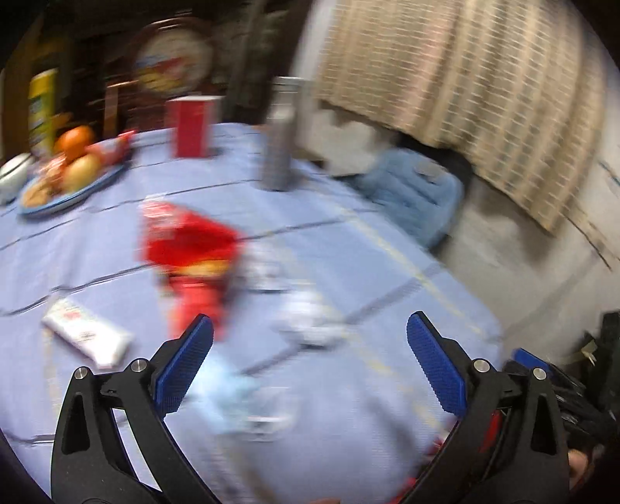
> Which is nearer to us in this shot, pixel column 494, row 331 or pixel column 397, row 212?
pixel column 494, row 331
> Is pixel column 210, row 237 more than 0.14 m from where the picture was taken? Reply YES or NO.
YES.
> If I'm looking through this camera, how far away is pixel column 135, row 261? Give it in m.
0.228
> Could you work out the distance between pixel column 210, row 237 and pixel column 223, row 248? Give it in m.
0.016
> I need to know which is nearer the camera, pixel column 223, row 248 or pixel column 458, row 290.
pixel column 223, row 248
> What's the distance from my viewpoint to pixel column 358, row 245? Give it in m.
0.354
